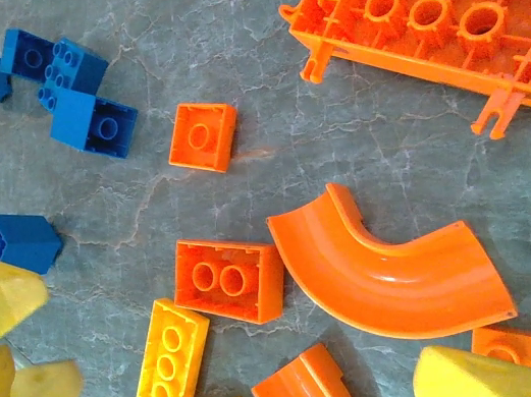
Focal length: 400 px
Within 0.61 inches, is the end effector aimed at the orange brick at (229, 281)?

No

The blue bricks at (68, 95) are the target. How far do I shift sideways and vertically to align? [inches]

left by 3.4 / up by 1.3

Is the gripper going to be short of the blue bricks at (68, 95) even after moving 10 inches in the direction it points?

No

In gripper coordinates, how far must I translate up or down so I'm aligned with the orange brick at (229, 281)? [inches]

down by 1.2

